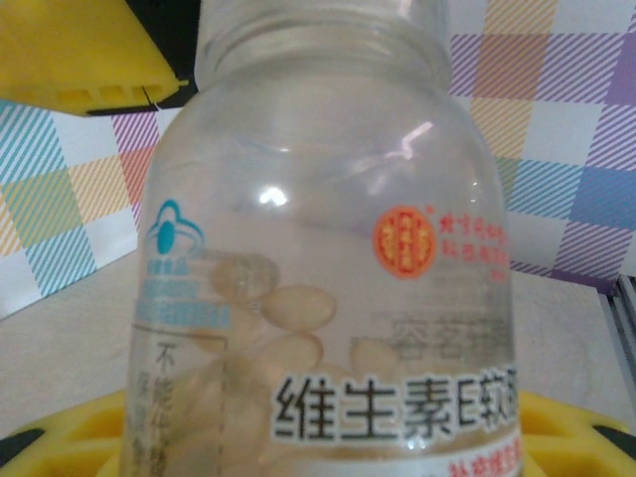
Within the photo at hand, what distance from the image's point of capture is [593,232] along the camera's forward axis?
1.977 ft

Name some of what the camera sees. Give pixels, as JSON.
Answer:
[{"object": "bottle", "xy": [328, 248]}]

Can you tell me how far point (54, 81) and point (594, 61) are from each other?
64.5 cm

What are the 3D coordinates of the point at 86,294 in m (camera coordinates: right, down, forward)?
(-0.321, 0.078, 0.551)

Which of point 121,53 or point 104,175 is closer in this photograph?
point 121,53

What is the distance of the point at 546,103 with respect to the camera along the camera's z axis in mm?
568

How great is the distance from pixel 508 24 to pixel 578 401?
1.635ft

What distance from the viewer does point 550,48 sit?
1.775 ft

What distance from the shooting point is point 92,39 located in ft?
0.414

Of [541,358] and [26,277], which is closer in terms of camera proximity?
[541,358]

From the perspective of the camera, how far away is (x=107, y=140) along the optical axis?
1.950 ft

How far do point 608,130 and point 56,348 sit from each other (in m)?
0.779

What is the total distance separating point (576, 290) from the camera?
0.567 m

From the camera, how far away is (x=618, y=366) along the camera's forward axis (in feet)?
1.418

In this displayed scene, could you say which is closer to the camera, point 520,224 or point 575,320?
point 575,320

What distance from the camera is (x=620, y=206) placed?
1.884 ft

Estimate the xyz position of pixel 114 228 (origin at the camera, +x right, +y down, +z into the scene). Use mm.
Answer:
(-321, -19, 631)

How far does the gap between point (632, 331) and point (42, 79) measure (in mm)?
639
